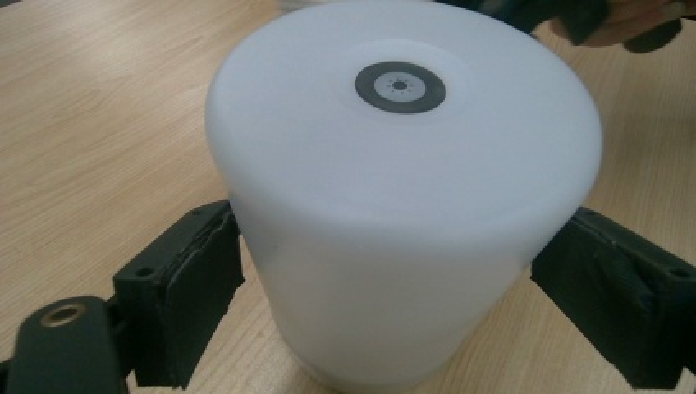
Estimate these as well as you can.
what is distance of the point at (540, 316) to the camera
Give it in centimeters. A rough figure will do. 17 centimeters
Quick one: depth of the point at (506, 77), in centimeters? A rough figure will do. 7 centimeters
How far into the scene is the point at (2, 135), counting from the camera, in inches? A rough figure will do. 9 inches
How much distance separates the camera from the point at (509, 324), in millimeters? 167 millimeters
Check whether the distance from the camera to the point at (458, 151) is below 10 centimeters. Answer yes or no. Yes
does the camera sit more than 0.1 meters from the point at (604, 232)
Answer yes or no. No
